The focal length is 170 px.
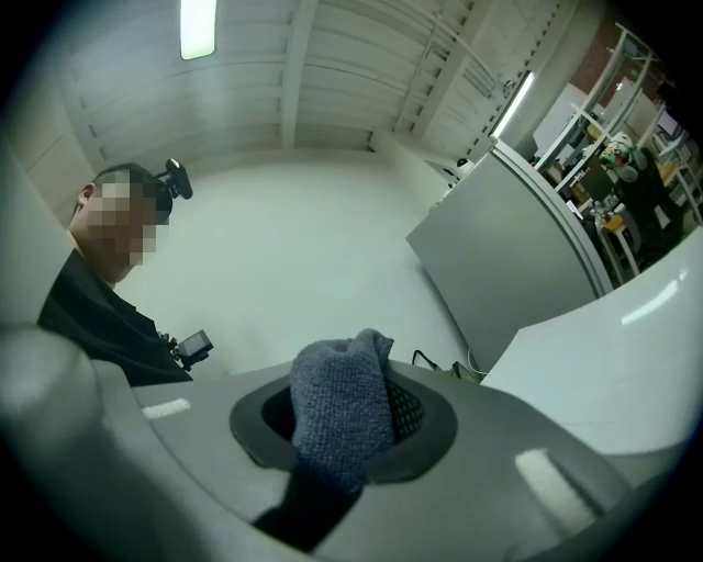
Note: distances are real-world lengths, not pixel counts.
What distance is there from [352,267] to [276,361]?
0.486 metres

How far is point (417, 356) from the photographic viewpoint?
0.589 m

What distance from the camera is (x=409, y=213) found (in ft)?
3.495

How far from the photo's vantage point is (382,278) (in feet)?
2.456

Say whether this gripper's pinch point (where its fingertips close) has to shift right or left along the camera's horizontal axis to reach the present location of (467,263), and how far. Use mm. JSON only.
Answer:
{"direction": "right", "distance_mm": 433}

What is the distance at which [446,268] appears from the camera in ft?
1.973

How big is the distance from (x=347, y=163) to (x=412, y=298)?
1256 millimetres

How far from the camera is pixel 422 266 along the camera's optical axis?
2.755ft

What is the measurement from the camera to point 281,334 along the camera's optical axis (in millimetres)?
541

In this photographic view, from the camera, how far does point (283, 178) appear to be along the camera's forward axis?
992 mm

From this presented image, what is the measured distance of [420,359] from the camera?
0.582 meters

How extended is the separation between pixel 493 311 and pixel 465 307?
4.29 inches

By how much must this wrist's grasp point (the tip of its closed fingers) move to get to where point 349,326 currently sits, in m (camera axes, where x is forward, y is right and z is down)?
(0.502, 0.003, 0.146)

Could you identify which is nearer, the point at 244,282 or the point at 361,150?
the point at 244,282

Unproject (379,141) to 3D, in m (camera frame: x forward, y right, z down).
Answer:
(1.484, 0.308, -1.432)

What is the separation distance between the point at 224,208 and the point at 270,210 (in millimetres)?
282

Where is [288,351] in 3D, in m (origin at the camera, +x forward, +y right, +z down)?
(0.517, -0.215, 0.268)

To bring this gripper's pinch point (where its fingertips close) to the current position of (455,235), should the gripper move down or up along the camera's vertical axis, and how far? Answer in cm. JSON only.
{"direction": "up", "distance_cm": 19.7}

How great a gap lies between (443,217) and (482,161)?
0.251 meters

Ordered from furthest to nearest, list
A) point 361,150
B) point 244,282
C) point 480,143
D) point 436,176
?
point 480,143
point 361,150
point 436,176
point 244,282

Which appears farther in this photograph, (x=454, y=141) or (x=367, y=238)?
(x=454, y=141)

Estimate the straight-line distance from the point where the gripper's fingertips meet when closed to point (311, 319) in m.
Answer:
0.516

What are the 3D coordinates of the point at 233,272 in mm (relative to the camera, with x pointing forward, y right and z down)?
(606, -490, -5)

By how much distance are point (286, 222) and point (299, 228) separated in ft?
0.277

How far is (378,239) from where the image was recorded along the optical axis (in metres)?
0.868

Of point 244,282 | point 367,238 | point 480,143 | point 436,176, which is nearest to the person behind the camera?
point 244,282

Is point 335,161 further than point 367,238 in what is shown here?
Yes
